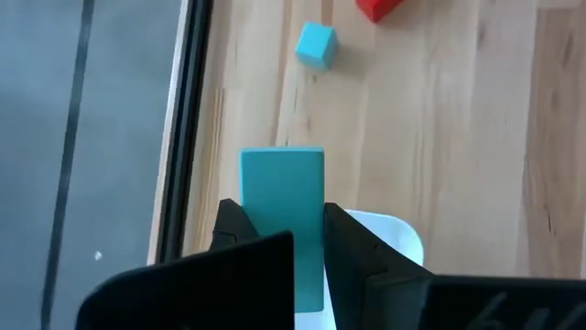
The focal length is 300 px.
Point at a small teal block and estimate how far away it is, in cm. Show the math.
Position in the image: (316, 47)
Opposite edges: (310, 66), (323, 26)
Apparent size = √((323 - 310)² + (66 - 26)²) = 42 px
True size ≈ 3.7 cm
Distance = focal length · true size / apparent size = 300 · 3.7 / 42 = 26.4 cm
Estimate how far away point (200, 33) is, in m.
0.32
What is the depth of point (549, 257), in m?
0.23
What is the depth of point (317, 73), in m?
0.30
